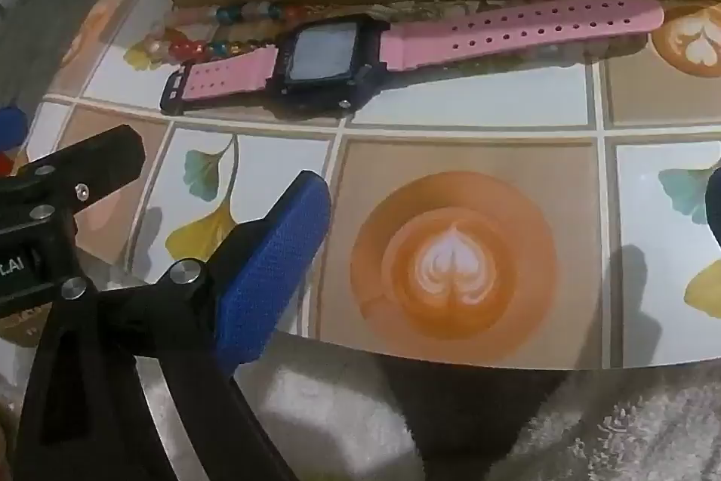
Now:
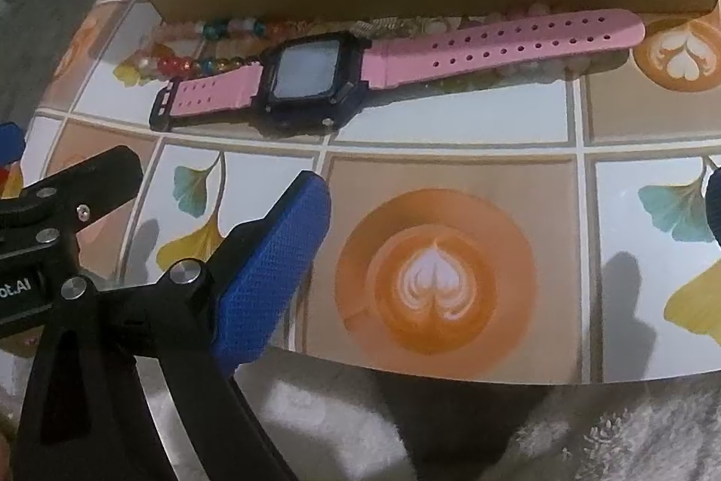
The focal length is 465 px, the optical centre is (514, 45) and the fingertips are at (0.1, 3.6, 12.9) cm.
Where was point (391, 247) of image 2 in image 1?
[409, 230]
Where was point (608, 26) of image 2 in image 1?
[628, 11]
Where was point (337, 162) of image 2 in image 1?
[354, 145]
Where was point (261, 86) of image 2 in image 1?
[277, 68]
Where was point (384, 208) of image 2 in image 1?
[403, 191]
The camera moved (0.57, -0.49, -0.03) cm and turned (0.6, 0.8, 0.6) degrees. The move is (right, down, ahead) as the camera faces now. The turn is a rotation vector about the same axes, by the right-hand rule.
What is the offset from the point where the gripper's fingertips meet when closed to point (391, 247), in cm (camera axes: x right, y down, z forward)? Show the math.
Match in image 1: (409, 230)
Lens distortion: too large to triangulate
Depth by eye ≈ 15.5 cm
Right of the camera ≈ -4.5 cm
Down from the camera ≈ 7.4 cm
Offset = (right, down, depth) − fingertips = (-4.5, 7.4, 15.5) − (0.1, 3.6, 12.9) = (-4.6, 3.8, 2.6) cm
Between the fingers? no
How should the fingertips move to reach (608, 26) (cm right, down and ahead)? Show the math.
Match in image 1: (628, 11)
Lens distortion: too large to triangulate
Depth by eye ≈ 20.6 cm
Right of the camera = (x − centre x) × depth ÷ focal length = (608 − 514) × 20.6 ÷ 465 = 4.2 cm
Down from the camera = (y − centre y) × depth ÷ focal length = (26 − 45) × 20.6 ÷ 465 = -0.8 cm
Offset = (right, down, depth) − fingertips = (4.2, -0.8, 20.6) − (0.1, 3.6, 12.9) = (4.1, -4.4, 7.7) cm
Between the fingers? no
